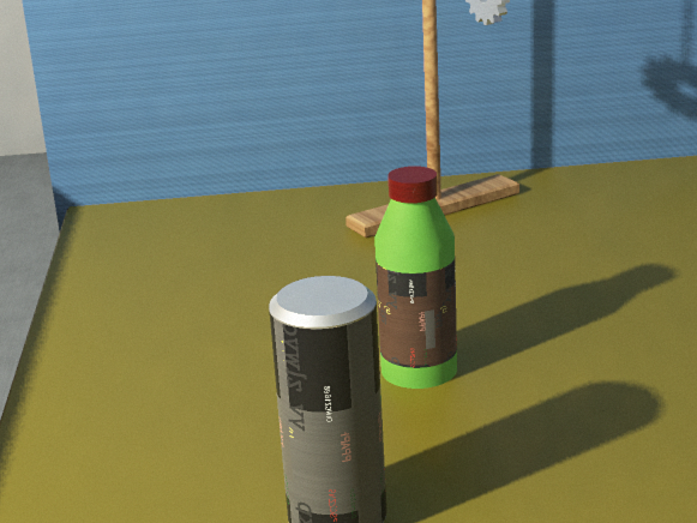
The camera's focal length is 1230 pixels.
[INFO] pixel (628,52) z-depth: 43.4 inches
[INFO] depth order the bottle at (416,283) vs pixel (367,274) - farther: pixel (367,274)
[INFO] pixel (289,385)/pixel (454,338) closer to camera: pixel (289,385)
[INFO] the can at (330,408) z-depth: 23.8 inches
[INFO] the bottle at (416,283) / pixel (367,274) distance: 7.7 inches
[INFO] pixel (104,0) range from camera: 41.1 inches
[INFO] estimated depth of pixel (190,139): 43.3 inches
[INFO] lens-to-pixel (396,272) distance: 29.7 inches
